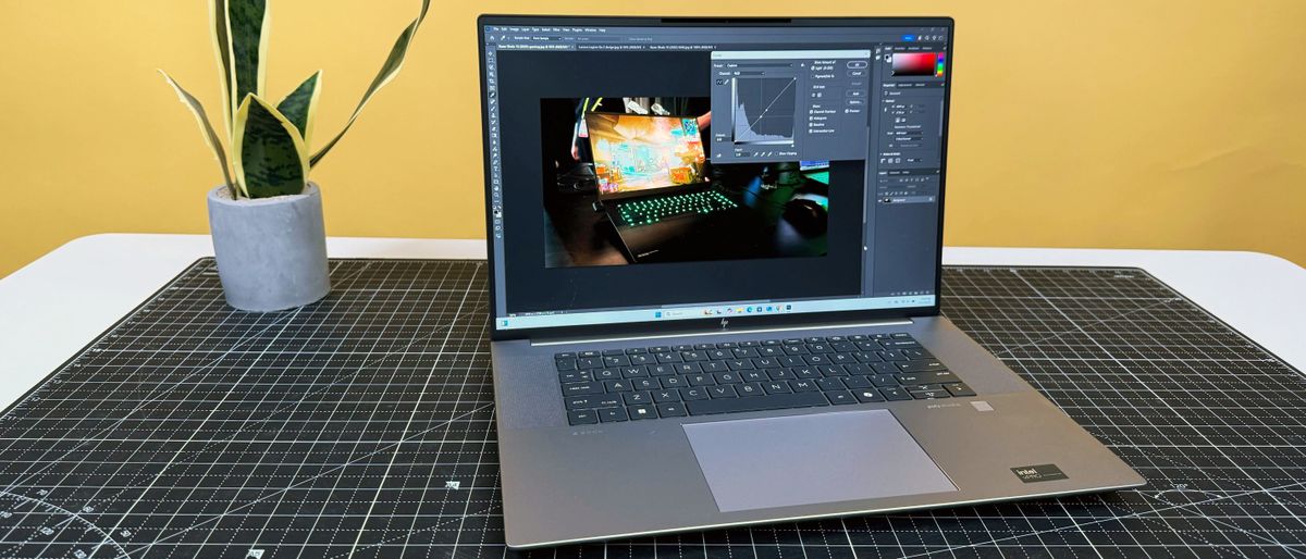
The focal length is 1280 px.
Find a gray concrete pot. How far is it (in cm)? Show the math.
Position in the image: (269, 249)
Opposite edges: (220, 187), (311, 302)
Size in pixels = √((311 - 220)² + (302 - 187)²) = 147 px
True size ≈ 11.4 cm
Distance from the camera = focal length × true size / size in pixels = 1280 × 11.4 / 147 = 99.3 cm
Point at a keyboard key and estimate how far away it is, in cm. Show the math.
Position in the image: (756, 404)
Opposite edges: (686, 408), (828, 401)
Size in pixels = √((828 - 686)² + (408 - 401)²) = 142 px
True size ≈ 8.9 cm
Distance from the camera = focal length × true size / size in pixels = 1280 × 8.9 / 142 = 80.2 cm
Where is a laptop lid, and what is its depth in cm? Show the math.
Position in the image: (756, 145)
Opposite edges: (485, 176), (945, 161)
Size in pixels = √((945 - 485)² + (176 - 161)²) = 460 px
True size ≈ 32.2 cm
Distance from the camera = focal length × true size / size in pixels = 1280 × 32.2 / 460 = 89.6 cm
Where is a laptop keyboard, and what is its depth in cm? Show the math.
Position in the image: (750, 376)
Opposite edges: (562, 384), (965, 384)
Size in pixels = 965 - 562 = 403 px
True size ≈ 26.4 cm
Distance from the camera = focal length × true size / size in pixels = 1280 × 26.4 / 403 = 83.9 cm
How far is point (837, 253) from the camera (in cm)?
92.2
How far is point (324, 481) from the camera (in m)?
0.749
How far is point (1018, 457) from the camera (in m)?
0.750
